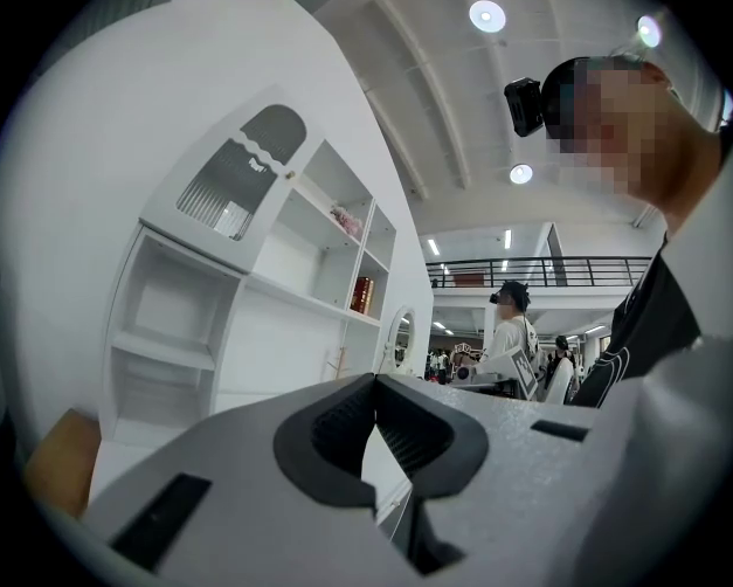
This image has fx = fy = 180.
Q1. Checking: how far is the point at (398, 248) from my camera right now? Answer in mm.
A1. approximately 1668 mm

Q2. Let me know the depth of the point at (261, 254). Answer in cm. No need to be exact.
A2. approximately 65 cm

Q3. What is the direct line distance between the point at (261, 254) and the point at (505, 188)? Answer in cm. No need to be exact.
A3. approximately 642 cm

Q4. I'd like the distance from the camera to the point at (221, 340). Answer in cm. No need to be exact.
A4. approximately 36 cm

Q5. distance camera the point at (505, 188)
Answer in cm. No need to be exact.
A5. approximately 395 cm

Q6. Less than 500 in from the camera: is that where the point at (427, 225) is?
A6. yep

